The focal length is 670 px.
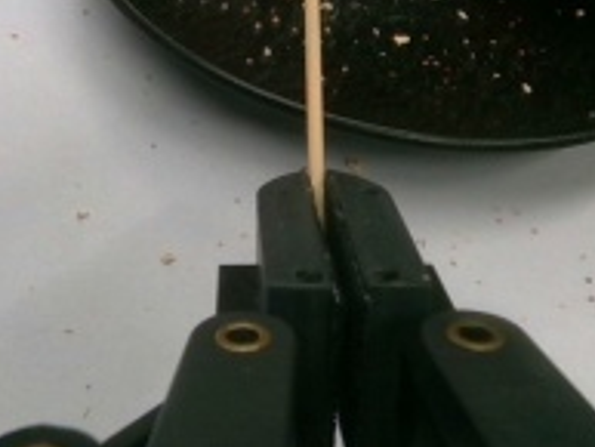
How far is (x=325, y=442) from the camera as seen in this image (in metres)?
0.083

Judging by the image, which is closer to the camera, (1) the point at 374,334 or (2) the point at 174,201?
(1) the point at 374,334

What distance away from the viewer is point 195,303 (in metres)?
0.151

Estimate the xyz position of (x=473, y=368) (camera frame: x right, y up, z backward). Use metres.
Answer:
(0.017, -0.014, -0.068)

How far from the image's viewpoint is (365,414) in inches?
3.16

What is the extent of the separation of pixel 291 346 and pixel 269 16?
0.143 meters

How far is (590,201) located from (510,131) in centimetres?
3.8

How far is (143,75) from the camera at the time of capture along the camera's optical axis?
0.189m

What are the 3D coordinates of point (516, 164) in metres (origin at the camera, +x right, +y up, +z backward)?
(0.061, 0.017, -0.191)

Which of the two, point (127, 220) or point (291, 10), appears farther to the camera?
point (291, 10)

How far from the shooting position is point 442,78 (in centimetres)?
18.9

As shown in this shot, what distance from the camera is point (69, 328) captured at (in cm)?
14.3

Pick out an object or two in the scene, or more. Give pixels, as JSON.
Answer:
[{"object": "thin wooden skewer", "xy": [309, 7]}]

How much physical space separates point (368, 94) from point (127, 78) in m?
0.069

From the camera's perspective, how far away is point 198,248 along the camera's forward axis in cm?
15.9

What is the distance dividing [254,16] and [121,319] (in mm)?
97

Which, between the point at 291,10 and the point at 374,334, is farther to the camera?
the point at 291,10

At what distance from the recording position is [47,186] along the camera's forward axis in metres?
0.162
